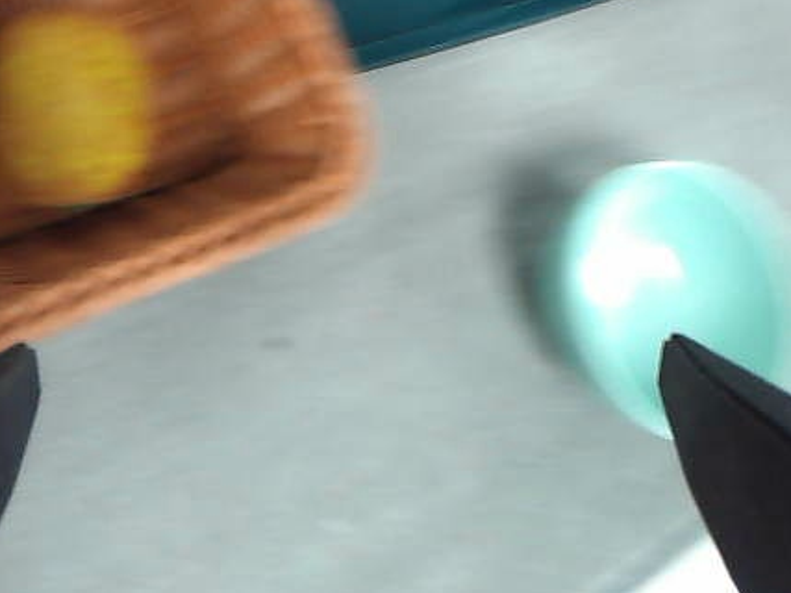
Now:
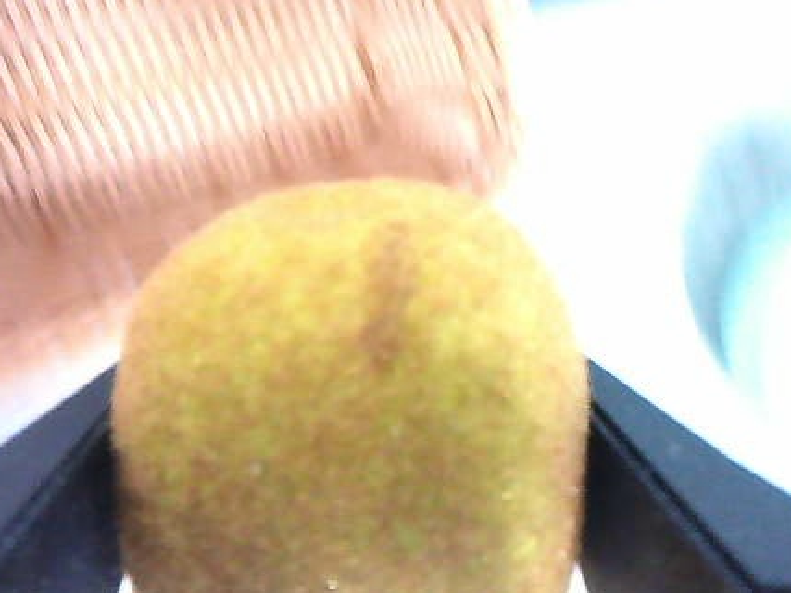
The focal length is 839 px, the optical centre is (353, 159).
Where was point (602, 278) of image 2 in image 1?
[450, 298]
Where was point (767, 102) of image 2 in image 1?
[544, 152]
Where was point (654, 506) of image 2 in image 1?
on the gripper
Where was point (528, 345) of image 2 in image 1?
moved
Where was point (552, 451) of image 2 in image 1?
moved
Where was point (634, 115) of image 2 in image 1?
[447, 166]
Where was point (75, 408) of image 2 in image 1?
on the gripper
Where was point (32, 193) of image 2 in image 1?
out of view
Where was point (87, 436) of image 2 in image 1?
on the gripper
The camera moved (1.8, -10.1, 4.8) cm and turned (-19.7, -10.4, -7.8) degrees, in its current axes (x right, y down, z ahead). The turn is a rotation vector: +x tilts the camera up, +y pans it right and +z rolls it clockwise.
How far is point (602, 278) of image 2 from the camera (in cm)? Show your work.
Match in image 1: (450, 298)
Lens distortion: small
With the camera's turn undone = (450, 298) rotated by (19.7, 10.4, 7.8) degrees = (610, 30)
Parallax in y = 30 - 278 = -248 px
Pixels from centre = 30 - 159 = -129 px
Depth = (focal length * move down - pixels from centre * move ahead) / parallax = (839 * (-10.1) - (-129) * 4.8) / (-248) = (-8473.9 - (-619.2)) / (-248) = -7854.7 / (-248) = 31.7 cm
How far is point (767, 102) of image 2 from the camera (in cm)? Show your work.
Match in image 1: (544, 152)
Lens distortion: small
With the camera's turn undone = (544, 152) rotated by (19.7, 10.4, 7.8) degrees = (752, -118)
Parallax in y = -118 - 102 = -220 px
Pixels from centre = -118 - 159 = -277 px
Depth = (focal length * move down - pixels from centre * move ahead) / parallax = (839 * (-10.1) - (-277) * 4.8) / (-220) = (-8473.9 - (-1329.6)) / (-220) = -7144.3 / (-220) = 32.5 cm
